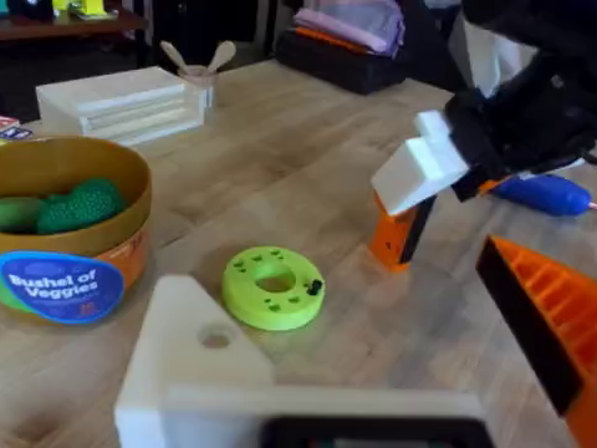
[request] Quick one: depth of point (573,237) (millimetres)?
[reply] 563 mm.
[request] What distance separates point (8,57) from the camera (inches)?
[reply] 118.9 in.
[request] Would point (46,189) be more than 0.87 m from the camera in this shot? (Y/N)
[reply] N.
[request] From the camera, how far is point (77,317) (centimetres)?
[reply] 32.7 cm.
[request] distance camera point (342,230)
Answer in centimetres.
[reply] 49.8 cm.
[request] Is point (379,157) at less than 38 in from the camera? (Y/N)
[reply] Y.
